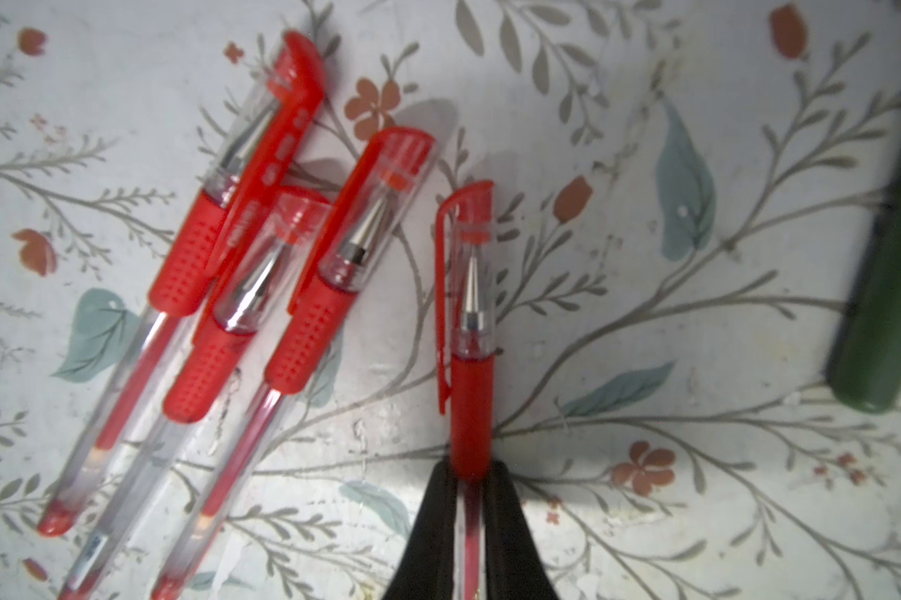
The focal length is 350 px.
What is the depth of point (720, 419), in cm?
8.8
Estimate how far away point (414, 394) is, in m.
0.092
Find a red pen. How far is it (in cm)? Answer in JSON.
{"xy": [281, 105], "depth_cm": 7.1}
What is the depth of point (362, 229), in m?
0.077
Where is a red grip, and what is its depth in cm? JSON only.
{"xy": [322, 309], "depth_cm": 7.9}
